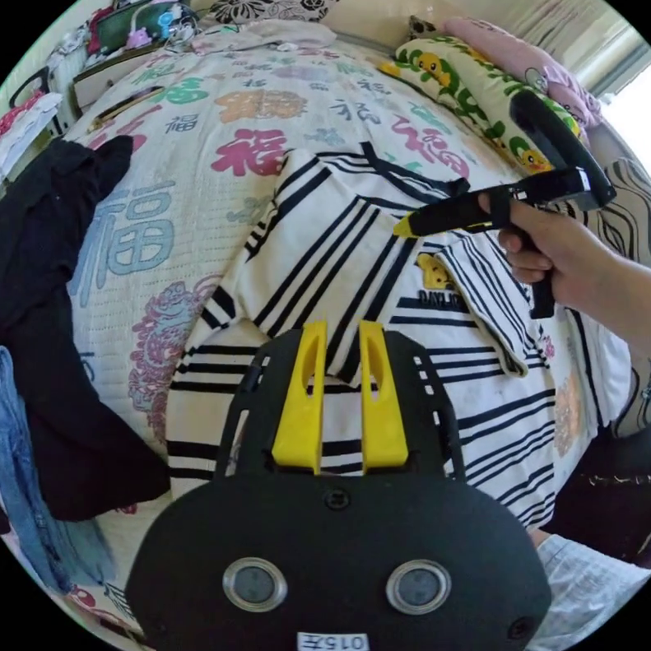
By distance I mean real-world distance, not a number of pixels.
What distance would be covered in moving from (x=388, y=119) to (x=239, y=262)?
46.8 centimetres

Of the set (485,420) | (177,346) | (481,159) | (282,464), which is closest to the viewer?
(282,464)

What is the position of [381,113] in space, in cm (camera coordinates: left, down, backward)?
(-11.4, -46.7, -37.0)

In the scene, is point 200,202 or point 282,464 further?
point 200,202

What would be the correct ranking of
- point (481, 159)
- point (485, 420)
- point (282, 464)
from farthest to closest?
point (481, 159), point (485, 420), point (282, 464)

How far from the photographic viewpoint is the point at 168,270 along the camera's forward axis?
0.643ft

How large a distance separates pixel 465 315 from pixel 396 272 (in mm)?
108

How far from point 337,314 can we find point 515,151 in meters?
0.915

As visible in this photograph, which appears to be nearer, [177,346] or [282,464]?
[282,464]

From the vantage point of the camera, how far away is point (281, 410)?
7.7 cm

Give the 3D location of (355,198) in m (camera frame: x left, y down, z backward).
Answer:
(-0.036, -0.158, -0.261)

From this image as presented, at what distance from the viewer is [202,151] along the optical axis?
0.241m

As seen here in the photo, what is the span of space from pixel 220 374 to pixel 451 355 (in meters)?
0.235

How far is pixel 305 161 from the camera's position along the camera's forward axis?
0.240m

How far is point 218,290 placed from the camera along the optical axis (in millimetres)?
193

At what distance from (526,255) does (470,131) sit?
817mm

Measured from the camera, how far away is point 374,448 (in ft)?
0.208

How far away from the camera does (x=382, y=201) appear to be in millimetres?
271

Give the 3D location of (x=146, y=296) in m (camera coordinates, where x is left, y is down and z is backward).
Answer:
(0.171, -0.025, -0.184)

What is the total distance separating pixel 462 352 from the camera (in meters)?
0.241

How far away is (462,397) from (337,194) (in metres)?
0.282

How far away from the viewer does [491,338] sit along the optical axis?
0.258 metres
